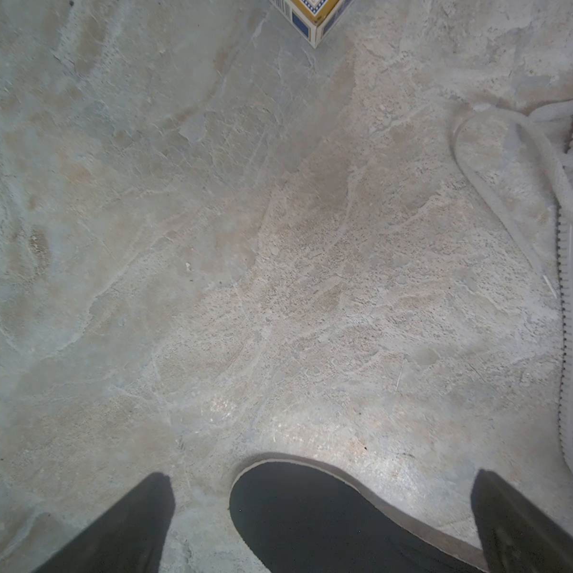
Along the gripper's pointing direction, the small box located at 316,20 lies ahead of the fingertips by 16.1 cm.
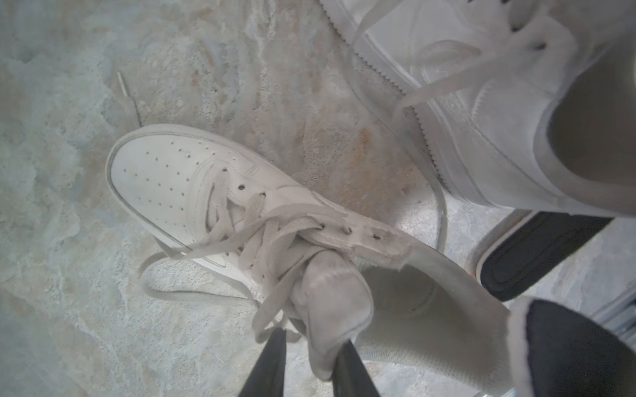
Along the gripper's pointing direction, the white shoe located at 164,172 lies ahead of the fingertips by 8.5 cm.
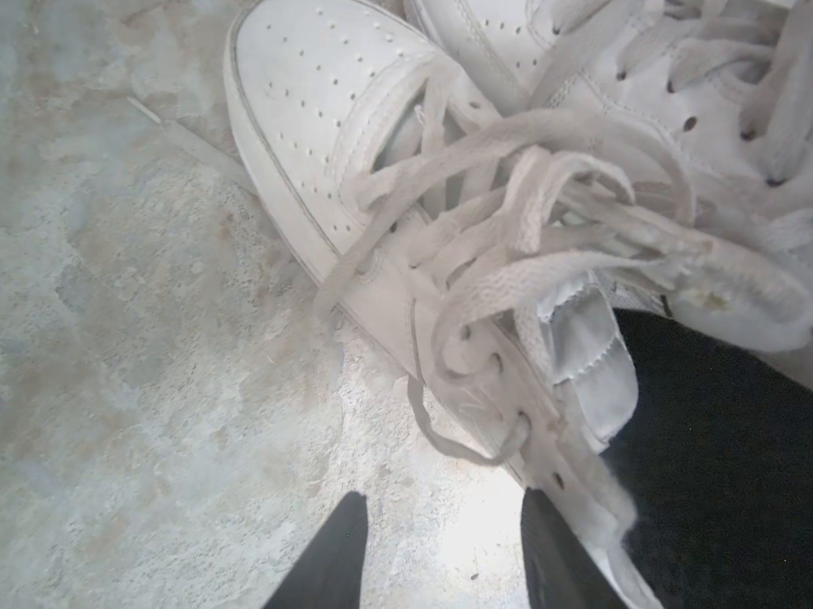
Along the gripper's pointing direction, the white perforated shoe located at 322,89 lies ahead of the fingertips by 9.1 cm.
